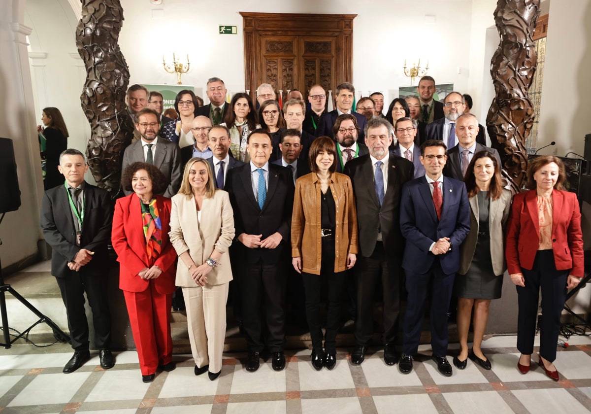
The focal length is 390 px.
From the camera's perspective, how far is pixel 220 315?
305cm

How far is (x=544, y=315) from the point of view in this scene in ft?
10.0

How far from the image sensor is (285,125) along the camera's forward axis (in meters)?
4.39

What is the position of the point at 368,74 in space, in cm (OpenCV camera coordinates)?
(163, -297, 870)

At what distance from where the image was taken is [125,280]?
3012 mm

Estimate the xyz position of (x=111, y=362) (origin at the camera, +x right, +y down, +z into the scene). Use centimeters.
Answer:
(-157, 133, 333)

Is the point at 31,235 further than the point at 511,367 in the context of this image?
Yes

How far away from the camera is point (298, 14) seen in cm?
831

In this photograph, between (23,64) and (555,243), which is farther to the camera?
(23,64)

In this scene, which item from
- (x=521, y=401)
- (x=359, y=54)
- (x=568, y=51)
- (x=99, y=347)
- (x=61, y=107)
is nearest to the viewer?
(x=521, y=401)

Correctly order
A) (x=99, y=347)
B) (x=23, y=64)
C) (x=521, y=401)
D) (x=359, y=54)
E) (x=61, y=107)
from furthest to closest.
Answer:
(x=359, y=54) > (x=61, y=107) > (x=23, y=64) > (x=99, y=347) > (x=521, y=401)

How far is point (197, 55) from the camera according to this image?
8.23 m

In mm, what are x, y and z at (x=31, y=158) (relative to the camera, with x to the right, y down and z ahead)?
(-3147, -572, 4637)

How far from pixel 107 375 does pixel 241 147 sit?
2292 millimetres

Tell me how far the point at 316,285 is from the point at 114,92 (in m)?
2.61

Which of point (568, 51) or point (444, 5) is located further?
point (444, 5)

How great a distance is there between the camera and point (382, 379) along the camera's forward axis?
3.09 metres

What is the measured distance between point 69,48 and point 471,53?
8.18m

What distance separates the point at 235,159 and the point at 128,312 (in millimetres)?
1549

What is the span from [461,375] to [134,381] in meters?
2.64

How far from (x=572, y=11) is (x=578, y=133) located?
161cm

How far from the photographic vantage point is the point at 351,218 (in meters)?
3.07

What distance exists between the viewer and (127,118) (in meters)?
3.84
